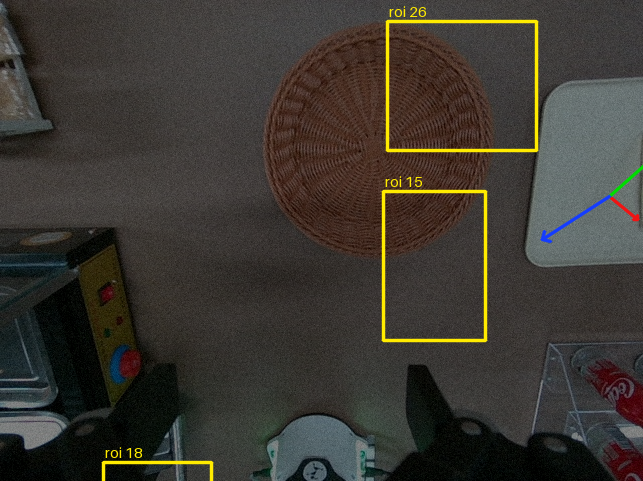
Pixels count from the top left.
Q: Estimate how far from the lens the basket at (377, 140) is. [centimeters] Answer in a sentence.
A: The depth of the basket at (377, 140) is 53.7 cm.
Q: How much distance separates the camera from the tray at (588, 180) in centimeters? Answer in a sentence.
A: Seen from the camera, the tray at (588, 180) lies at a depth of 55.9 cm.
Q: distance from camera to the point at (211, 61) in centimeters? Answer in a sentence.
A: The estimated depth of the point at (211, 61) from the camera is 51.7 cm.
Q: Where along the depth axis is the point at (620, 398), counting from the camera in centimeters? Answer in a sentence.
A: The camera depth at the point at (620, 398) is 54.6 cm.
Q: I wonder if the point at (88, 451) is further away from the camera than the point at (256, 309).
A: nope
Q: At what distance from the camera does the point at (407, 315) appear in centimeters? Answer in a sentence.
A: In camera coordinates, the point at (407, 315) has a depth of 64.0 cm.
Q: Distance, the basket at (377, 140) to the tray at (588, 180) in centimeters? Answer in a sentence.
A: In the real scene, the basket at (377, 140) and the tray at (588, 180) are separated by 31.3 cm, point to point.
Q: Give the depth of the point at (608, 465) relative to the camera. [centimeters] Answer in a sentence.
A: The camera depth at the point at (608, 465) is 56.3 cm.
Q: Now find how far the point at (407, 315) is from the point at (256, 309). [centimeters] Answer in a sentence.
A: Measured point to point, the point at (256, 309) and the point at (407, 315) are 25.0 cm apart.
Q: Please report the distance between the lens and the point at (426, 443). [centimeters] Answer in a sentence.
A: Relative to the camera, the point at (426, 443) sits at a depth of 11.7 cm.
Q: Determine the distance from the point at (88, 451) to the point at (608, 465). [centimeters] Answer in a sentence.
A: Measured point to point, the point at (88, 451) and the point at (608, 465) are 71.4 cm apart.
